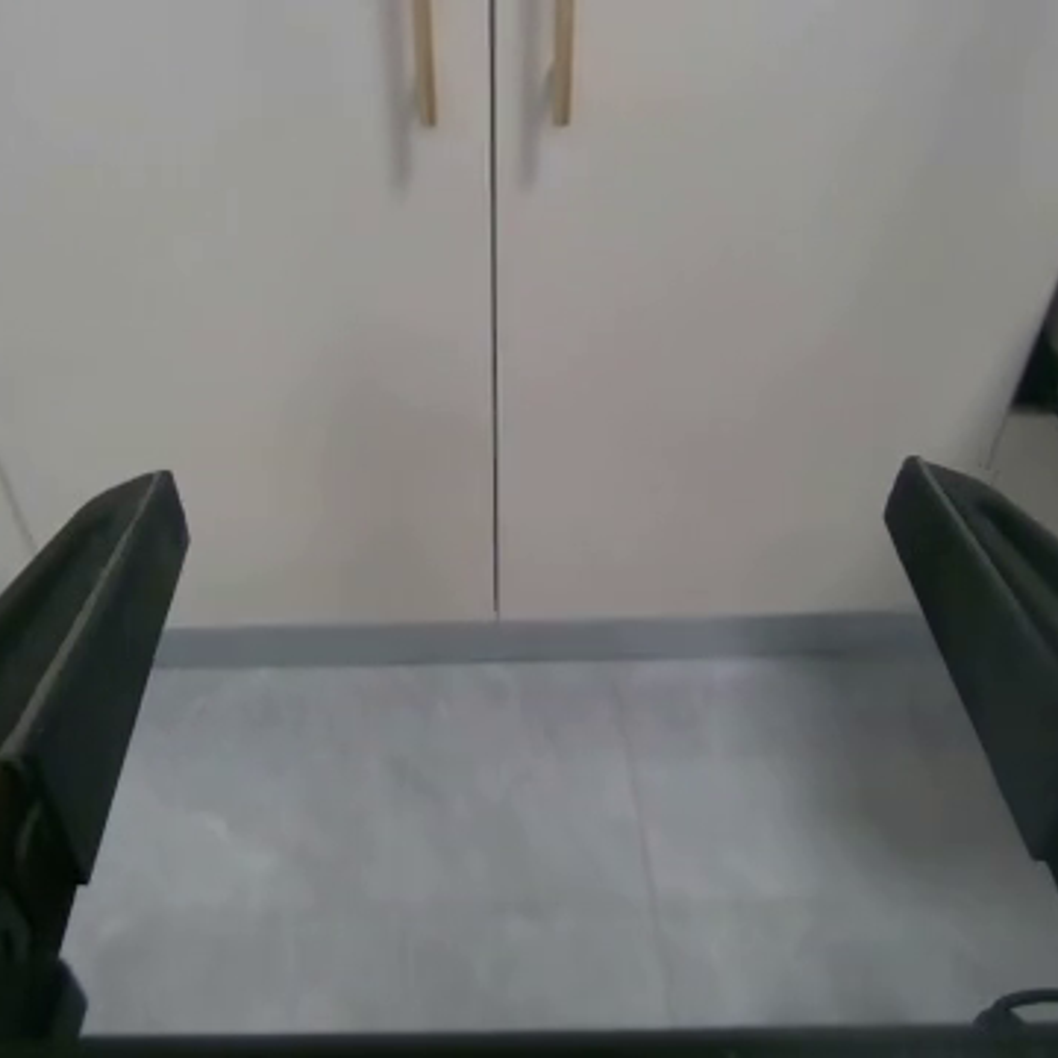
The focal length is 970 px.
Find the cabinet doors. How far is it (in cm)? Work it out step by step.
Position in the image: (709, 265)
Edges: (495, 308), (1044, 308)
Apparent size = 1044 - 495 = 549 px
Actual size ~ 40.2 cm
Distance from the camera = focal length * actual size / apparent size = 970 * 40.2 / 549 = 71.0 cm
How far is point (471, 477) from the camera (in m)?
0.80
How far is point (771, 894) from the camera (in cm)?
81.1
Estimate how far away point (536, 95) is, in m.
0.60
